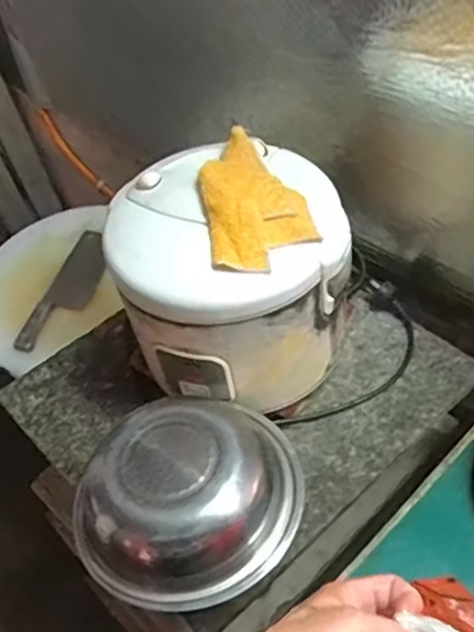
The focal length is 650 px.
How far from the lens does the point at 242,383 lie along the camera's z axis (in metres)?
0.717

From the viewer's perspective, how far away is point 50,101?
141.7 cm

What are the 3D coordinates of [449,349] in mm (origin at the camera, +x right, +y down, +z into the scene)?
(280, 44, 836)

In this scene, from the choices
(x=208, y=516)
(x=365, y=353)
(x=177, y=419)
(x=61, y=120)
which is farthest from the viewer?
(x=61, y=120)

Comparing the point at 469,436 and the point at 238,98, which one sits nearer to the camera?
the point at 469,436

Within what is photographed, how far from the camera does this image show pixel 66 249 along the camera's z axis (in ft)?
3.764

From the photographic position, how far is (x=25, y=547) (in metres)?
1.512

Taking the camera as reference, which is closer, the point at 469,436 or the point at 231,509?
the point at 231,509

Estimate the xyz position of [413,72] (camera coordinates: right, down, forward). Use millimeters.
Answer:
(192, -263, 713)

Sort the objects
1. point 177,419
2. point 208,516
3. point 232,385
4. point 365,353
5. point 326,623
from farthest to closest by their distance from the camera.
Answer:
point 365,353
point 232,385
point 177,419
point 208,516
point 326,623

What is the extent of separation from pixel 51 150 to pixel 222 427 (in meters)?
1.215

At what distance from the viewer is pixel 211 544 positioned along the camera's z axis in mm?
584

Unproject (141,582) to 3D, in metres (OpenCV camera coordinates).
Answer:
(-0.091, 0.254, 0.607)

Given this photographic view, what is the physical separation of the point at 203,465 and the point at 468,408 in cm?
47.0

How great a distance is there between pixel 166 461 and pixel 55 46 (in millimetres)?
1077

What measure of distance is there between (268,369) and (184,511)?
19.4 centimetres

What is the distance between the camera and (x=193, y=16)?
1.239m

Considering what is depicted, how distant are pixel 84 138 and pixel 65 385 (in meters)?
0.830

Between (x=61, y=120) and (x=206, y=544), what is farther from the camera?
(x=61, y=120)

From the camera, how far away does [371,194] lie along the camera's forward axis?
3.011ft

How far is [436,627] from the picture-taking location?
1.250 feet

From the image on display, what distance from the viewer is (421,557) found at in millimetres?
625

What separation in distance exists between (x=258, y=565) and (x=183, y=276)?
0.924 ft
